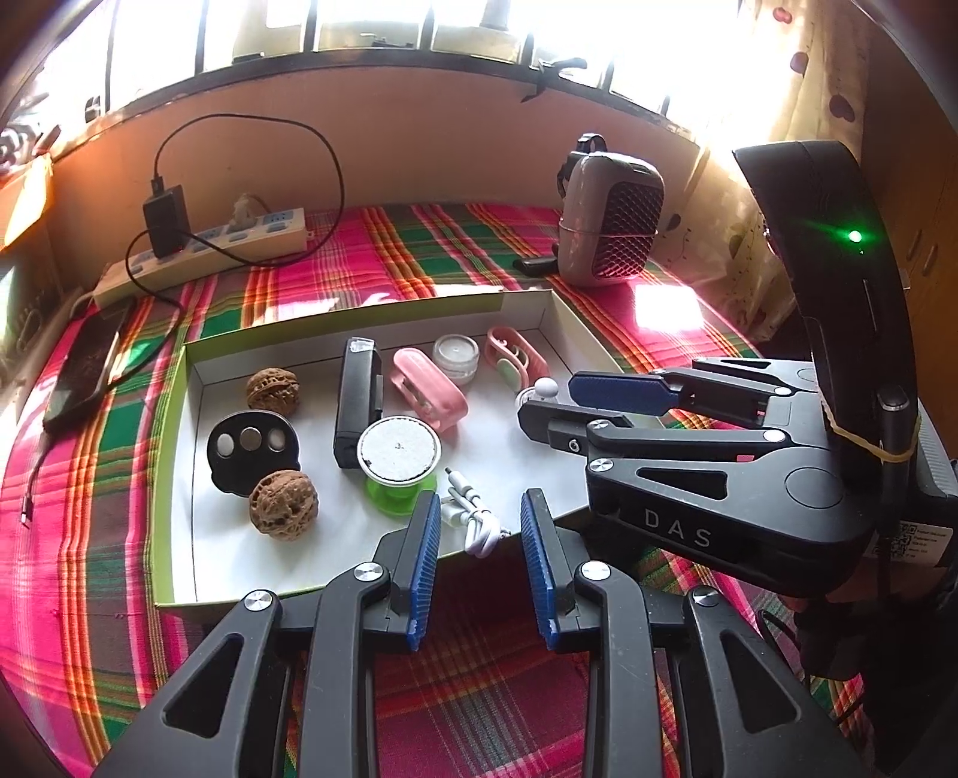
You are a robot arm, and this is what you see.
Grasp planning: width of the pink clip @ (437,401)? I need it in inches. Around 0.9 in, I'd say.
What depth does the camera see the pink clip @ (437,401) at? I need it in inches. It's about 7.0 in away.
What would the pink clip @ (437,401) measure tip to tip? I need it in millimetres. Roughly 48 mm.
